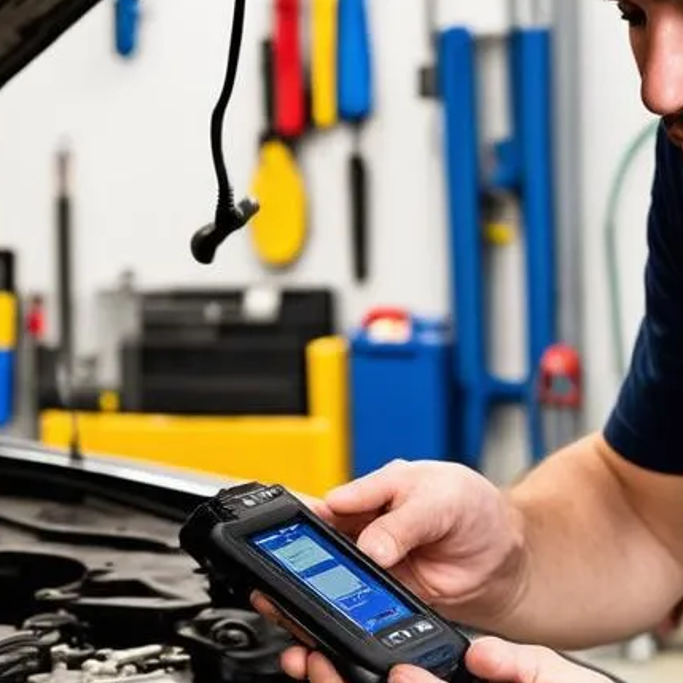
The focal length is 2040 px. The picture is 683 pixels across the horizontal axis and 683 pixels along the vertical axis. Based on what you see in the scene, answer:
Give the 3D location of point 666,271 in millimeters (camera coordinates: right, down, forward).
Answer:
(284, -61, 1779)

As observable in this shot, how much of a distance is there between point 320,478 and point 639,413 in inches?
108

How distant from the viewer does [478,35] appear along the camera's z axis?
472 cm

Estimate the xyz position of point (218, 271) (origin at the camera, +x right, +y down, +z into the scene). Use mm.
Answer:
(-297, -170, 4979)

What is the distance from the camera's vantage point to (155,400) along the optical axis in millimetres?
4766

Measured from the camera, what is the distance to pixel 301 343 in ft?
15.4

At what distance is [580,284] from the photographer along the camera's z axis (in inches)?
188

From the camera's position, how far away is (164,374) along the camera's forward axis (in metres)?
4.74

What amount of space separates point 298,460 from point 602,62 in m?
1.17

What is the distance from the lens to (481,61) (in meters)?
4.76

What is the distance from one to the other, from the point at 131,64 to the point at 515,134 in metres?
0.99

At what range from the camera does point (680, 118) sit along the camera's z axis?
53.9 inches

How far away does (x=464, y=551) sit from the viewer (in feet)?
5.56

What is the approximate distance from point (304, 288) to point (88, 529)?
2.66 m

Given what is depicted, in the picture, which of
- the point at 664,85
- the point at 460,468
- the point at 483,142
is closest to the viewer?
the point at 664,85

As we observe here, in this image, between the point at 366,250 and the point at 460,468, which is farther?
the point at 366,250

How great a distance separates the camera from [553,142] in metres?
4.67

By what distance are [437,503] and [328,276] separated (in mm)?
3265

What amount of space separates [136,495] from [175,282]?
9.18 ft

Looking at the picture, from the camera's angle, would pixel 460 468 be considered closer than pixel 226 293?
Yes

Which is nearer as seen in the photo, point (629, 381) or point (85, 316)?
point (629, 381)

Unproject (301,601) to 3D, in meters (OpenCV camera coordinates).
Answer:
(-0.03, 0.17, 1.36)

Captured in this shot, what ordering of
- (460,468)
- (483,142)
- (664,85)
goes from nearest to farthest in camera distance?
1. (664,85)
2. (460,468)
3. (483,142)
